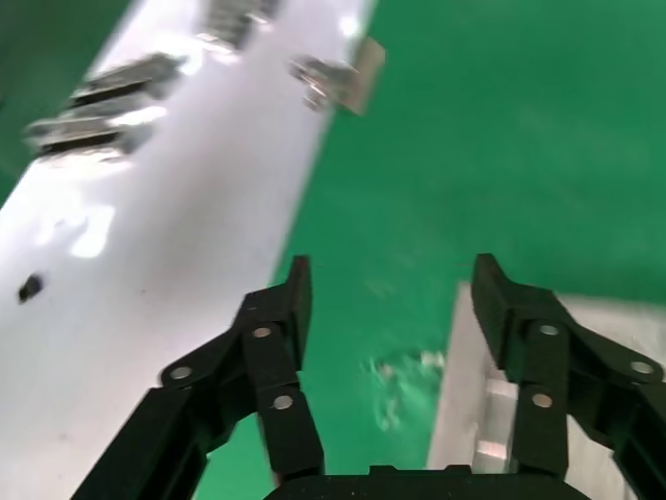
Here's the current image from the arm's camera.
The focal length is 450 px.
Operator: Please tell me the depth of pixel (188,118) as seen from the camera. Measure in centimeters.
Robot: Estimated at 52.8cm.
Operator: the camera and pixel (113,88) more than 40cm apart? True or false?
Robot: true
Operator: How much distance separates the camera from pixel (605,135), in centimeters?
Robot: Around 27.0cm.
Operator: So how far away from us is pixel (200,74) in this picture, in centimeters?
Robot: Close to 56.0cm.
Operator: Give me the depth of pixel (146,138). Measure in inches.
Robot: Maybe 20.9in.
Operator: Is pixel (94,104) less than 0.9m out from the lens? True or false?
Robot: true
